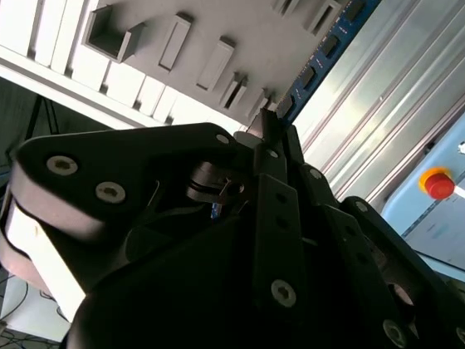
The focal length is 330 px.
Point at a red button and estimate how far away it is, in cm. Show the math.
Position in the image: (438, 184)
Edge pixels: (429, 177), (449, 196)
Size in the image = √((449 − 429)² + (196 − 177)²) = 28 px
Actual size ≈ 3.0 cm
Depth = focal length × actual size / size in the image = 330 × 3.0 / 28 = 35.4 cm
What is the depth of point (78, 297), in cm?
6.6
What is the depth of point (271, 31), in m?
0.327
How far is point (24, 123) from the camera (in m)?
1.276
